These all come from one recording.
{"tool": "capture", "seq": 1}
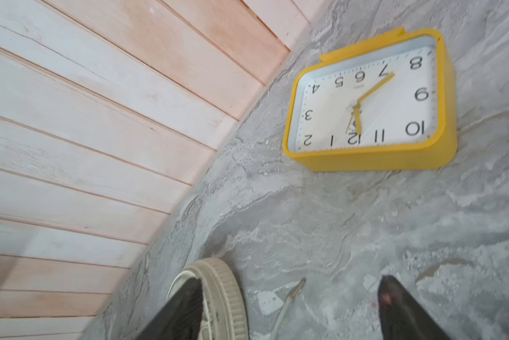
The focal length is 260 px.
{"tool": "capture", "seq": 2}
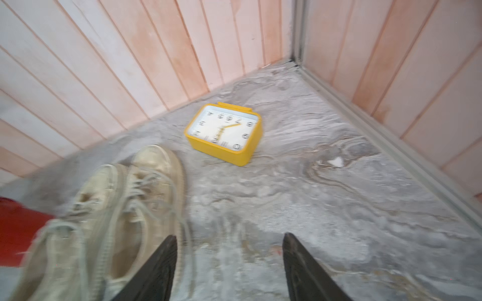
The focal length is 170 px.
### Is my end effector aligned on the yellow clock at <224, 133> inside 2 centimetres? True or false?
false

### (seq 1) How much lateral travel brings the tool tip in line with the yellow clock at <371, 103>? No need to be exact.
The lateral offset of the yellow clock at <371, 103> from the gripper fingertips is 7 centimetres right.

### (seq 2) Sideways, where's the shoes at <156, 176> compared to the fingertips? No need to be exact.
Measured sideways from the fingers, the position of the shoes at <156, 176> is 14 centimetres left.

